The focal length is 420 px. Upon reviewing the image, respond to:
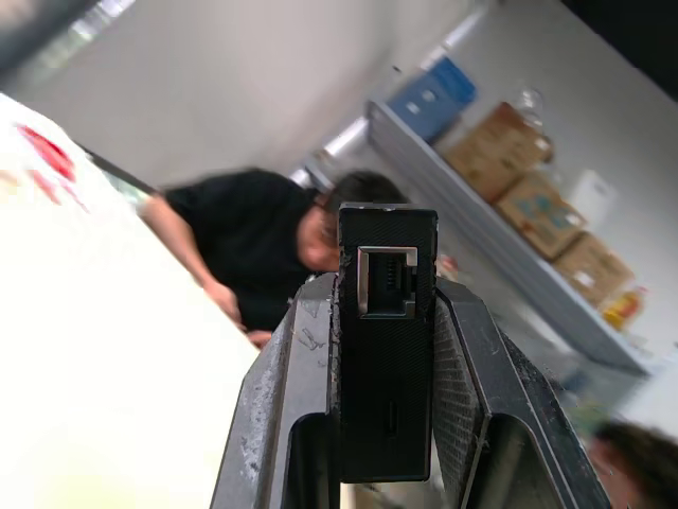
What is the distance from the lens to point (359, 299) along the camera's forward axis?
0.287 ft

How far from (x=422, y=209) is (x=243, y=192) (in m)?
0.894

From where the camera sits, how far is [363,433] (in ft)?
0.294

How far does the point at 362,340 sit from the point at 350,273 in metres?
0.014

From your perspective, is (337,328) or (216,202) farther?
(216,202)

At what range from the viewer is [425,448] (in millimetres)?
91

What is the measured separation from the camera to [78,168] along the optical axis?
1.869 feet

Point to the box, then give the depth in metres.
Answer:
(388, 350), 0.087 metres

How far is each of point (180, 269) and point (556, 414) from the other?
0.726 m

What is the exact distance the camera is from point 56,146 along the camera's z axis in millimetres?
513

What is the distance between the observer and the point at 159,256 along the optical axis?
65.0cm

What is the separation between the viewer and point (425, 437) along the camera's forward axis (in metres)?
0.090

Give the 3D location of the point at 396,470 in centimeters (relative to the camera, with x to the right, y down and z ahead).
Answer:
(1.3, 4.7, 9.2)

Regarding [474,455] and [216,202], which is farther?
[216,202]

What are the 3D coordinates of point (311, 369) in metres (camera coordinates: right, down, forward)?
(-0.004, 0.018, 0.066)

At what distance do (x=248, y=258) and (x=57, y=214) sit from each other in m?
0.543

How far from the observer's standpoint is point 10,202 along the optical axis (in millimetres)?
356

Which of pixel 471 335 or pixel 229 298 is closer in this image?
pixel 471 335
